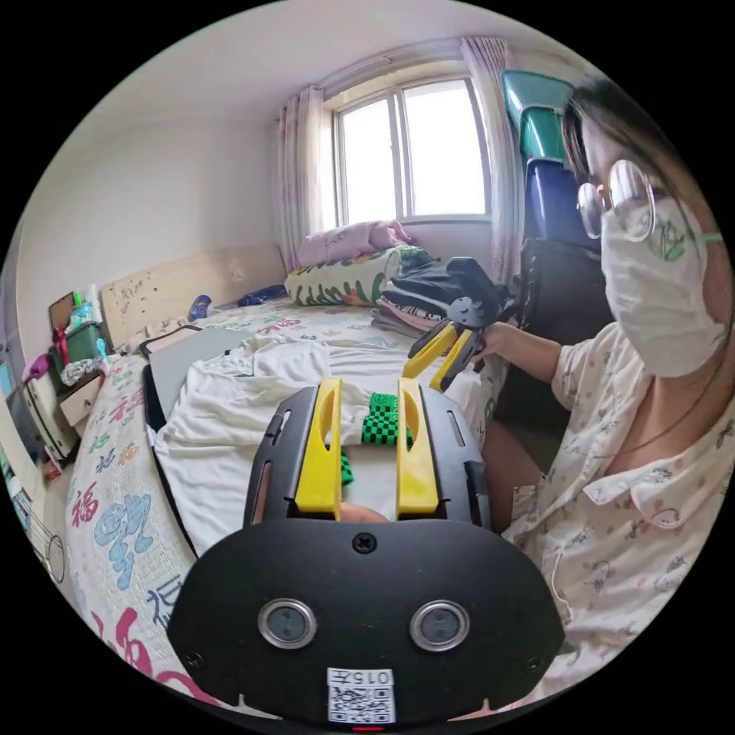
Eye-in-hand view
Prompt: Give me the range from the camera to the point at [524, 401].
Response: Maybe 1336 mm.

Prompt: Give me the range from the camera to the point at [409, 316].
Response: Maybe 982 mm.

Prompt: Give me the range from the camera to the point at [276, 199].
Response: Maybe 2467 mm.

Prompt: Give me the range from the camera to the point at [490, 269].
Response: Maybe 1562 mm.

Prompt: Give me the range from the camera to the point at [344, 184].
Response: Maybe 2313 mm.

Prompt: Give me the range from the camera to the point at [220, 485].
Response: Maybe 310 mm.

